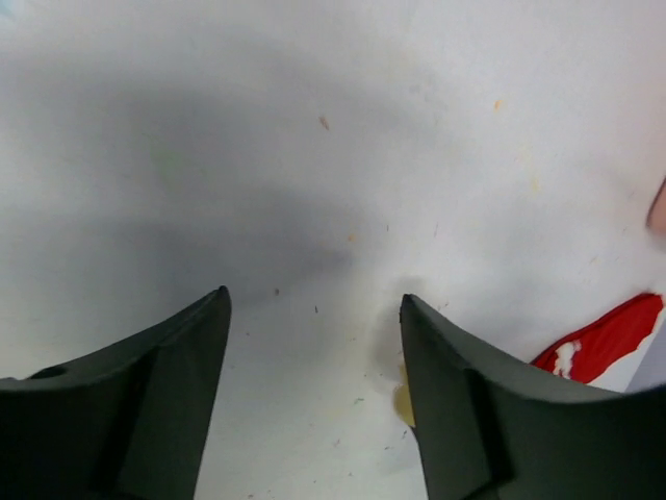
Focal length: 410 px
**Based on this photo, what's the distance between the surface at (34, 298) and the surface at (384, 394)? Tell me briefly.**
The distance separating the surface at (34, 298) and the surface at (384, 394) is roughly 196 millimetres.

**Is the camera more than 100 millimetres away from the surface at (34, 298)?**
yes

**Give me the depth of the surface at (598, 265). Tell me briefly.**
The depth of the surface at (598, 265) is 361 millimetres.

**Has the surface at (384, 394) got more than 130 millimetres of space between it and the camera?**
yes

